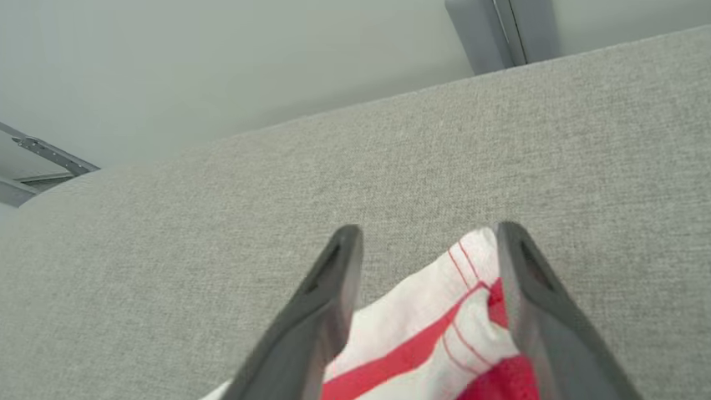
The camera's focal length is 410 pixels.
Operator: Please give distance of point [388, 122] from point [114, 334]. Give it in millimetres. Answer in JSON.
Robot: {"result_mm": 193}
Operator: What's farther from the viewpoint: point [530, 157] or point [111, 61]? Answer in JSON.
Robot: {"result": "point [111, 61]"}
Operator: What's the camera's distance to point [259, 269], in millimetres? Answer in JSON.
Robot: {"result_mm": 215}
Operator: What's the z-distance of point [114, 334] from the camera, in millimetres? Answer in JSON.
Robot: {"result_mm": 246}
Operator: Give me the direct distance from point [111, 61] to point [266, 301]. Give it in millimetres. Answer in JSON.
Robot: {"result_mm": 651}
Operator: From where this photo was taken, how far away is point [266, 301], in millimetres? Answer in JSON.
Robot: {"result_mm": 200}
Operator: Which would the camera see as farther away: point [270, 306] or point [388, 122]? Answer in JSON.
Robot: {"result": "point [388, 122]"}
